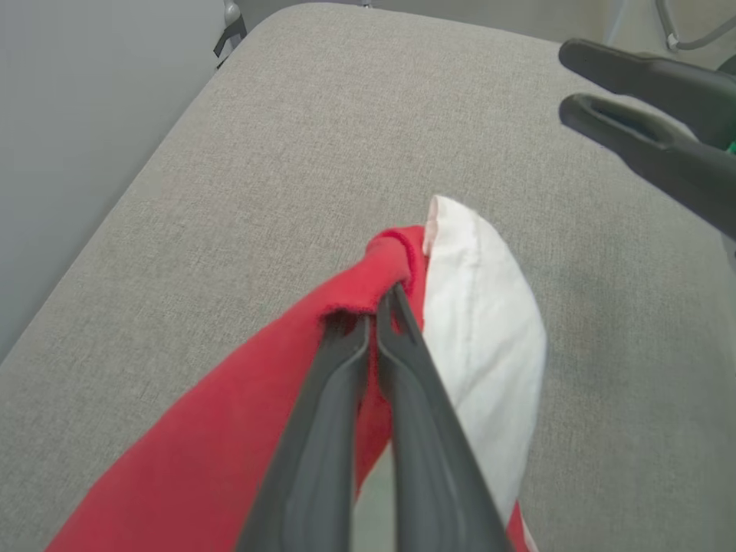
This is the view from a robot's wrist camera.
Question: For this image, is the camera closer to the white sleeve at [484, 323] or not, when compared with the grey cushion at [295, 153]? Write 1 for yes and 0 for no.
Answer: 1

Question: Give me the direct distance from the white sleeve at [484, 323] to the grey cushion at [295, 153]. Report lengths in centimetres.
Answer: About 25.8 centimetres.

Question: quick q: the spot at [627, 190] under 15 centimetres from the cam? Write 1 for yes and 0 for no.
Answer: 0

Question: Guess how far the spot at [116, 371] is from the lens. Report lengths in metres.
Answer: The camera is 0.236 metres from the spot at [116, 371].

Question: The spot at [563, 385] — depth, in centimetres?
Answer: Depth: 24.2 centimetres.

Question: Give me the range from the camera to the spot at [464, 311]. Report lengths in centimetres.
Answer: Roughly 11.6 centimetres from the viewpoint.

